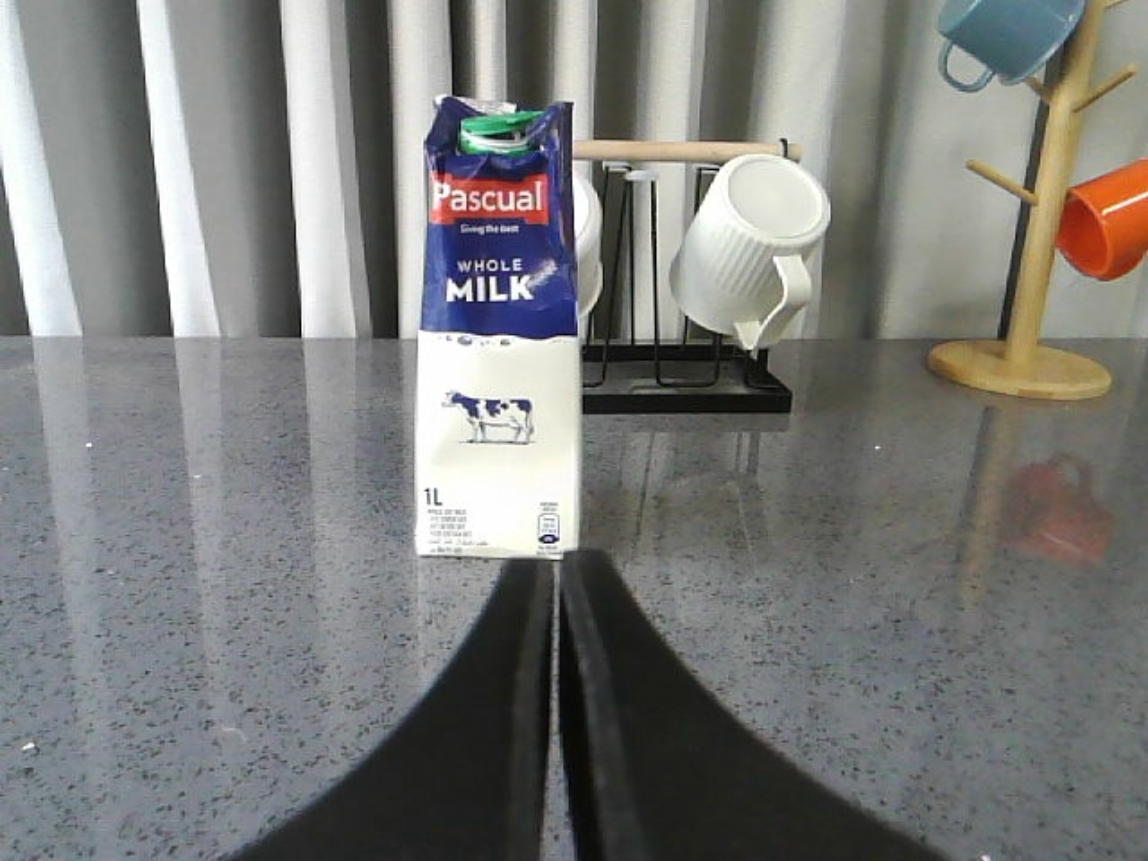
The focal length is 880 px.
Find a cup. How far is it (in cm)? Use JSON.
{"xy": [739, 277], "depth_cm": 55.6}
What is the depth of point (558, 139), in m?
0.356
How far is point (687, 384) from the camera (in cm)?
63.2
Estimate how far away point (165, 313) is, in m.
0.781
